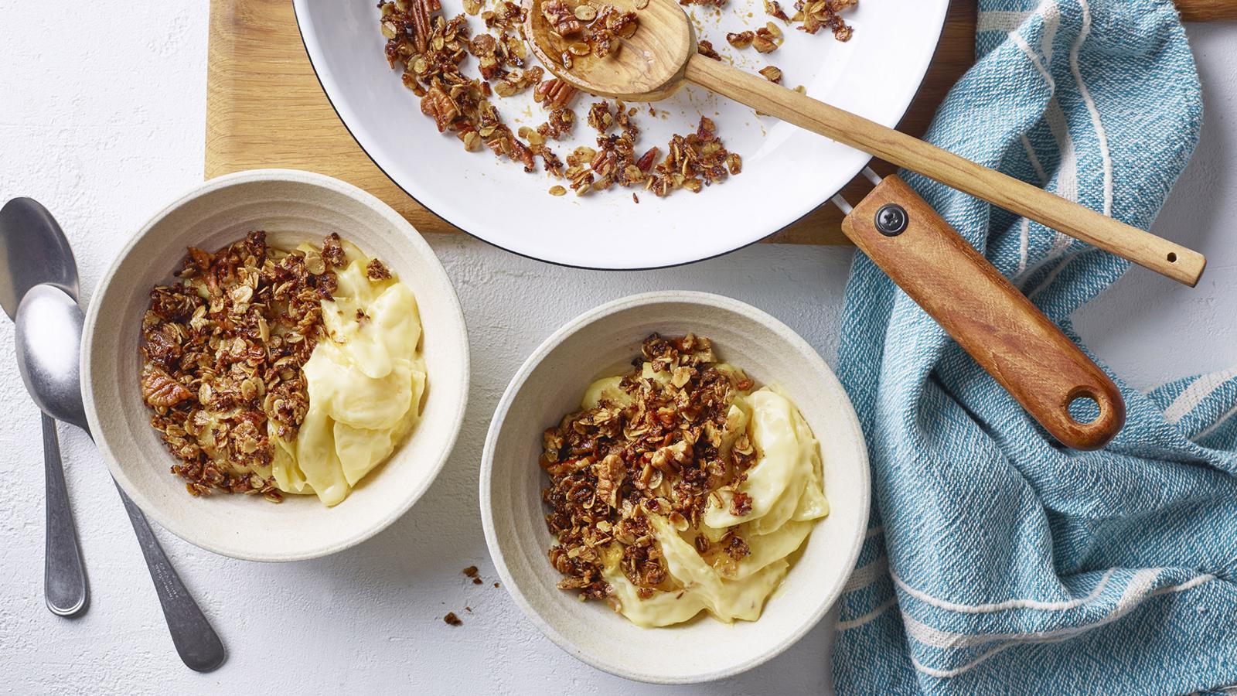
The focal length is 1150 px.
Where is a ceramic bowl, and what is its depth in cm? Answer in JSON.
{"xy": [563, 393], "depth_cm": 47.6}
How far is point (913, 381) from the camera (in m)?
0.46
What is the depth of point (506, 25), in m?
0.48
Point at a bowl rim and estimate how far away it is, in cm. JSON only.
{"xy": [601, 316], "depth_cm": 45.0}
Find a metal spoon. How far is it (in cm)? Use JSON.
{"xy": [66, 404], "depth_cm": 48.5}
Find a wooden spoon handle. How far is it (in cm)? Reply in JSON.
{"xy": [949, 170], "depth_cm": 43.6}
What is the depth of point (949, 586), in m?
0.46
